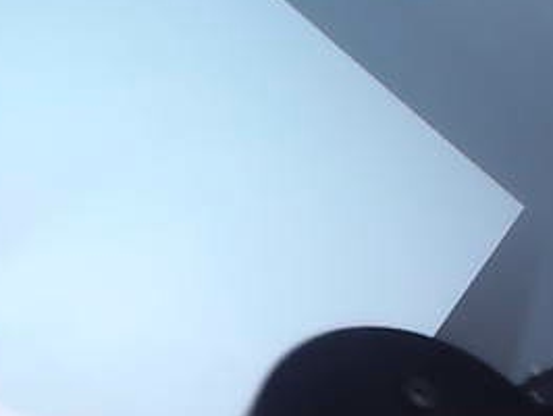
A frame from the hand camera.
whats closer to the camera the spot at pixel x=433, y=348 or the spot at pixel x=102, y=61
Answer in a sentence.
Checking the spot at pixel x=433, y=348 against the spot at pixel x=102, y=61, the one with less depth is the spot at pixel x=433, y=348.
How far apart are the spot at pixel x=121, y=154 and the spot at pixel x=427, y=390 in real space, point to point, in meters? Answer in a sentence.
Measured in 3D, the distance from the spot at pixel x=121, y=154 to the spot at pixel x=427, y=390 is 0.64 m.
Quick one: depth of the spot at pixel x=250, y=65, in meters? Answer in a sentence.
The z-distance from the camera to the spot at pixel x=250, y=65 is 1.04 m.
distance from camera to the spot at pixel x=121, y=154, in meters? Answer in a sentence.
By my estimate, the spot at pixel x=121, y=154 is 0.79 m from the camera.
